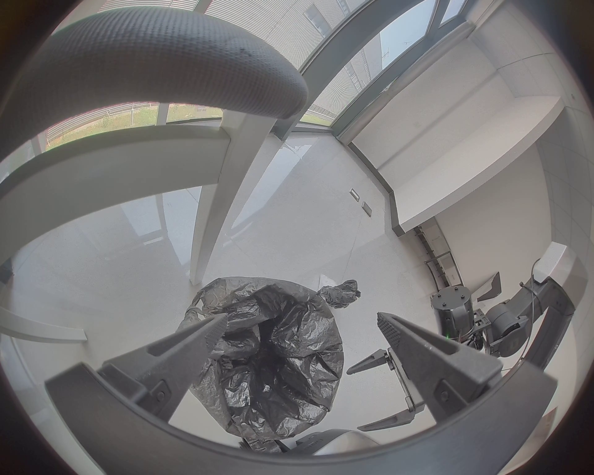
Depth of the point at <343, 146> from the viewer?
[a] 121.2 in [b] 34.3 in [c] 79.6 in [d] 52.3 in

[c] 79.6 in

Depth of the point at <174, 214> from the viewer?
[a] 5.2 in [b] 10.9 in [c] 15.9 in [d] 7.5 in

[c] 15.9 in

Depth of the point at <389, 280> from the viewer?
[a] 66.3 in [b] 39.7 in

[b] 39.7 in

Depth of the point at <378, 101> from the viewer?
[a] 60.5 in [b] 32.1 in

[a] 60.5 in

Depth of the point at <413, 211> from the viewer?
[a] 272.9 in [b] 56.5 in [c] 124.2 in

[b] 56.5 in

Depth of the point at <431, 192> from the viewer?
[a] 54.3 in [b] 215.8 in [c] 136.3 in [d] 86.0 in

[a] 54.3 in

